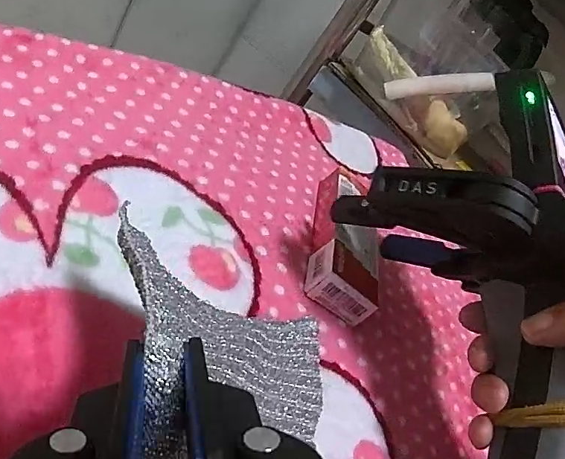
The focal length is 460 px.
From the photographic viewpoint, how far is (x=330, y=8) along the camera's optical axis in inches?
40.02

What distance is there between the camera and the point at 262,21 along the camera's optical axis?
1.12 meters

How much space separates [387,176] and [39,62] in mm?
225

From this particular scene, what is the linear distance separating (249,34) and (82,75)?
0.97 m

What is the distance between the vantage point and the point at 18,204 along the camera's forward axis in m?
0.18

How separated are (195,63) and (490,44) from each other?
0.76 metres

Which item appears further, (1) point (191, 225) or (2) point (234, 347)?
(1) point (191, 225)

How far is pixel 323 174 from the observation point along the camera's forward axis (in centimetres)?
39.8

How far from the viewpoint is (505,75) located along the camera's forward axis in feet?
0.72

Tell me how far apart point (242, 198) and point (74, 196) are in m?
0.12

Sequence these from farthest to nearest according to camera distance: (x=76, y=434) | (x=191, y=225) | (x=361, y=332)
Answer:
(x=361, y=332), (x=191, y=225), (x=76, y=434)

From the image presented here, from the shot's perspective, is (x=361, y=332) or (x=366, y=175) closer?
(x=361, y=332)

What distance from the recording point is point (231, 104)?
0.37m

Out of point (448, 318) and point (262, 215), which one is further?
point (448, 318)

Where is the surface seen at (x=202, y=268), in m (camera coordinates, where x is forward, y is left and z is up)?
(0.231, 0.040, -0.020)

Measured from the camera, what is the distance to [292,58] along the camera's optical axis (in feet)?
3.63

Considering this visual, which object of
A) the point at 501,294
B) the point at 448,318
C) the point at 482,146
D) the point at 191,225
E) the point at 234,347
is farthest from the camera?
the point at 482,146

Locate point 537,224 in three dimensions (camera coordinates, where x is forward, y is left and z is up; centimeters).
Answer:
(17.8, -11.3, 0.3)

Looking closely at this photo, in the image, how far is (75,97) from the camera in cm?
25.9

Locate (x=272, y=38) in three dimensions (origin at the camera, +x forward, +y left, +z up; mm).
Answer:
(1122, 8, 492)

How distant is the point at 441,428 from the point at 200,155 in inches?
9.50

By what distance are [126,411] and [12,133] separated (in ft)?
0.62

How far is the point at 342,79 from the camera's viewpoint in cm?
59.9
